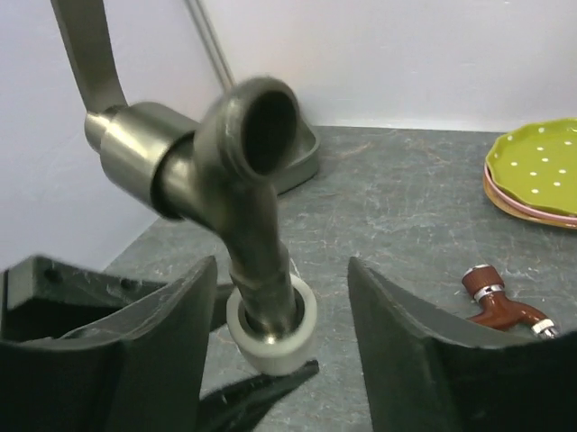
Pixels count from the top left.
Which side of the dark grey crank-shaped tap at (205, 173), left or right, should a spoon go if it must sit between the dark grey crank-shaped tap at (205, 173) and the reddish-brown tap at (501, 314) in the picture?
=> right
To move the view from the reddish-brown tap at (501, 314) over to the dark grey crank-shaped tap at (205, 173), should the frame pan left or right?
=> left
